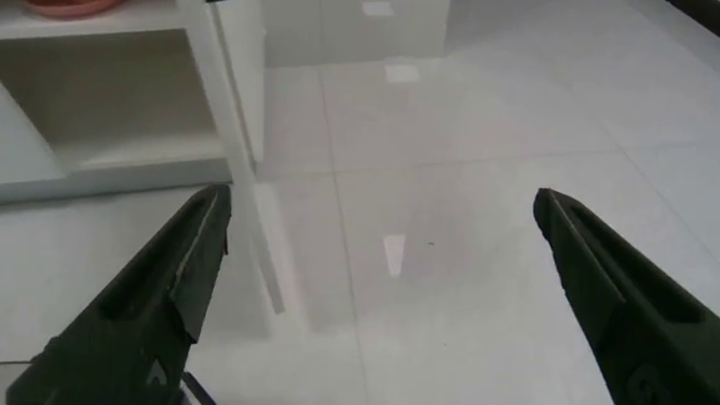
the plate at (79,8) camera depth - 0.665 m
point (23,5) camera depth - 0.695 m
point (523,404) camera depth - 0.665 m
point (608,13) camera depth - 1.573 m
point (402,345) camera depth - 0.728 m
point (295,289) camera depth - 0.801 m
